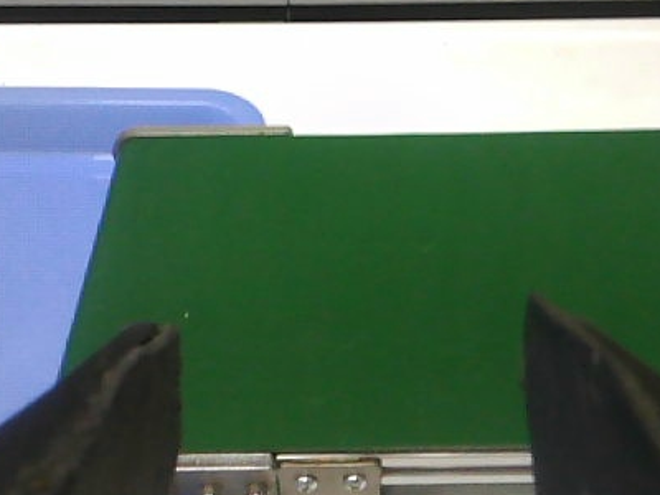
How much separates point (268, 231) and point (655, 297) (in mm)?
150

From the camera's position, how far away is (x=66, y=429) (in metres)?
0.09

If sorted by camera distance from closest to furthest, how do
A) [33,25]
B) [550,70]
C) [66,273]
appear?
[66,273] → [550,70] → [33,25]

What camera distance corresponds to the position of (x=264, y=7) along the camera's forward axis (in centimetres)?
53.5

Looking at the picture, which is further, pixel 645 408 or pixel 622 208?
pixel 622 208

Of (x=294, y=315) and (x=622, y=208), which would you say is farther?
(x=622, y=208)

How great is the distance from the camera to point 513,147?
1.157 feet

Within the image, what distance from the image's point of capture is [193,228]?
328 mm

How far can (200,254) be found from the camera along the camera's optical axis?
32.0 cm

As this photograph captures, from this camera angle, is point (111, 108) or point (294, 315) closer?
point (294, 315)

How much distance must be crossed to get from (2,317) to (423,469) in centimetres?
21.8

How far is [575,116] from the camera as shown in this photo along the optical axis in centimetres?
46.2

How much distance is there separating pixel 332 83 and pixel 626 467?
41.8cm

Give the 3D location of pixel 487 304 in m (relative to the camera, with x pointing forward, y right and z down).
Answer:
(0.302, 0.059, 0.021)

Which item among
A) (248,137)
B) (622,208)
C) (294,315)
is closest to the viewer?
(294,315)

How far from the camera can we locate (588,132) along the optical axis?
357mm

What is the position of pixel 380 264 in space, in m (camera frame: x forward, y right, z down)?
(0.315, 0.020, 0.007)

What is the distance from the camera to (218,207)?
33.5 centimetres

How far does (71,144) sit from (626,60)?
332mm

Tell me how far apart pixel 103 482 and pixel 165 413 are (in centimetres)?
2.2

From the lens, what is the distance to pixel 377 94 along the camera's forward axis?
0.48 m

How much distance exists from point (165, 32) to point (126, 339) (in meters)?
0.45

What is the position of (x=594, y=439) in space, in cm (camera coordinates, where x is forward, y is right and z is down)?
(10.0, 3.2, 2.3)
